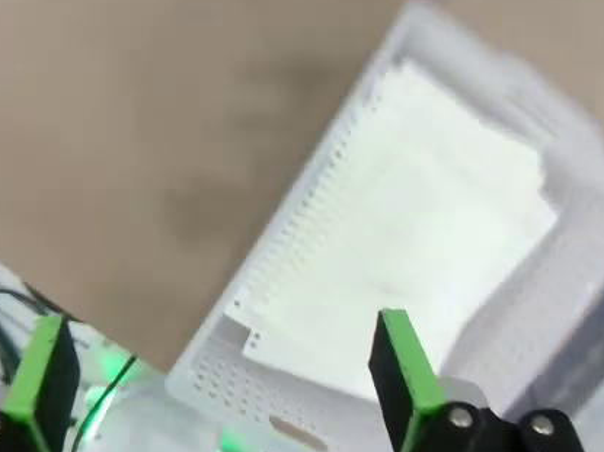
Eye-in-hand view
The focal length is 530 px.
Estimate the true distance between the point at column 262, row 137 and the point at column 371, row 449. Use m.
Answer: Around 0.264m.
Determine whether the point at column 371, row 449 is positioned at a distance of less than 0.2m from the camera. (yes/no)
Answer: No.
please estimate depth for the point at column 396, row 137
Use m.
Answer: Approximately 0.365m.
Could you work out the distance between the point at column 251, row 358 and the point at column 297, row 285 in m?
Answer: ~0.072m
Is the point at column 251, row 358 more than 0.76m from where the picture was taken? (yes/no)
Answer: No.
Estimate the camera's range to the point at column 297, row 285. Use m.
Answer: It's roughly 0.391m from the lens.
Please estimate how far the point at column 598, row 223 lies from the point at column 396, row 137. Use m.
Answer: About 0.162m, straight-line.
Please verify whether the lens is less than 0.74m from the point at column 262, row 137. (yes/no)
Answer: Yes.
